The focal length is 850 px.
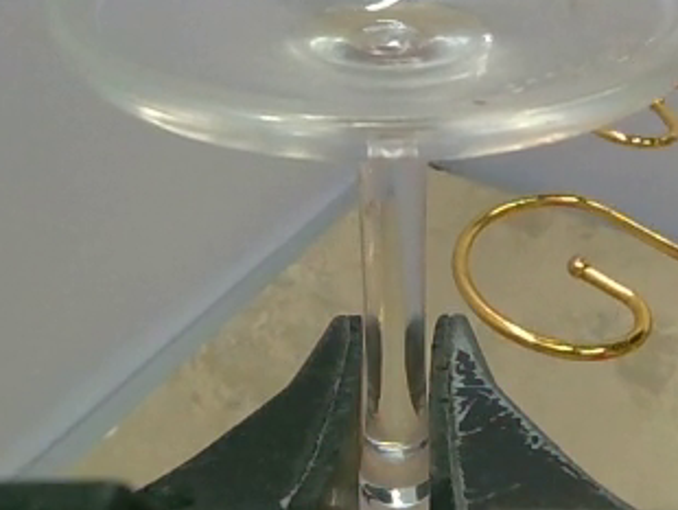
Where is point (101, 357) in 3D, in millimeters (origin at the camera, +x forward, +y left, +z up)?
(620, 161, -70)

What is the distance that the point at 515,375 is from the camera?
63.3cm

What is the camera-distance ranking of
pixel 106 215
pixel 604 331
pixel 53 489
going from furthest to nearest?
pixel 604 331 → pixel 106 215 → pixel 53 489

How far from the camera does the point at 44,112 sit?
0.503 meters

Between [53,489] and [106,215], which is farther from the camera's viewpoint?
[106,215]

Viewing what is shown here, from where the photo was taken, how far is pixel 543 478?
8.0 centimetres

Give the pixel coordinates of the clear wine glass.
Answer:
(381, 22)

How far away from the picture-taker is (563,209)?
80.0 centimetres

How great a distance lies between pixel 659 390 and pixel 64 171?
0.439m

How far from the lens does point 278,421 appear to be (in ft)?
0.329

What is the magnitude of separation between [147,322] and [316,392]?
0.556 meters

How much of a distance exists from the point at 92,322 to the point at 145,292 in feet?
0.160

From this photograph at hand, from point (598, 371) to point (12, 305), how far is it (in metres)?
0.405

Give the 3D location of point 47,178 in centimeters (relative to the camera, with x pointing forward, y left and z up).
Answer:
(52.2, 16.9, 4.6)

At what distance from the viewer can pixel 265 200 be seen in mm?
732

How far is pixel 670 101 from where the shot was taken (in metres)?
0.718

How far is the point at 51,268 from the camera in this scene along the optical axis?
1.804 ft

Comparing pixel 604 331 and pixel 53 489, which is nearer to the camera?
pixel 53 489
